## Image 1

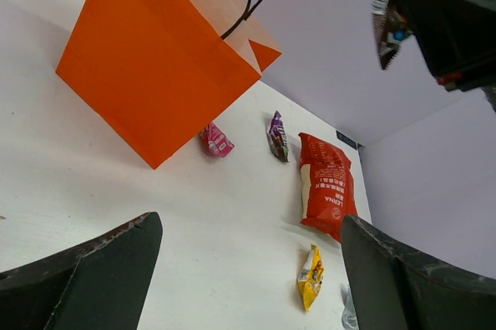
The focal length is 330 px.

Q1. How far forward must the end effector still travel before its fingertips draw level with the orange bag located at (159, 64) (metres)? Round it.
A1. 0.29

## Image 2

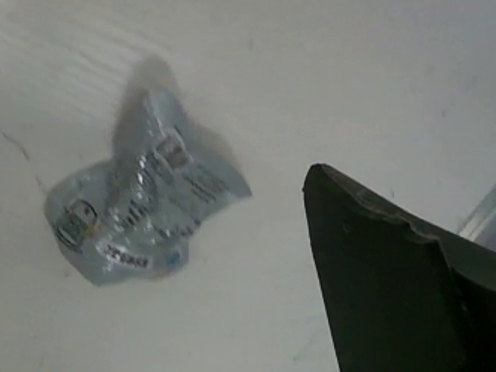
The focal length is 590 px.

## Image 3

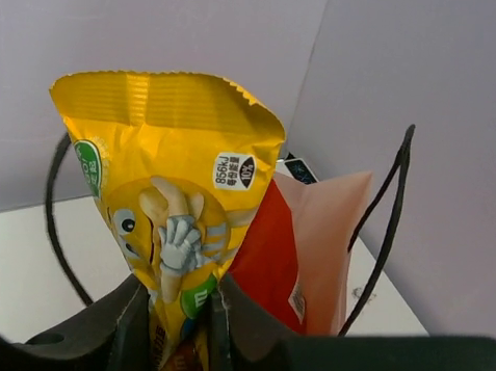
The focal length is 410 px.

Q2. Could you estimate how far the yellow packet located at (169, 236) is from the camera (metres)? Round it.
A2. 0.10

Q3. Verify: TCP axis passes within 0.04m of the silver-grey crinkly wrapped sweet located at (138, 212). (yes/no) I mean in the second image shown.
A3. No

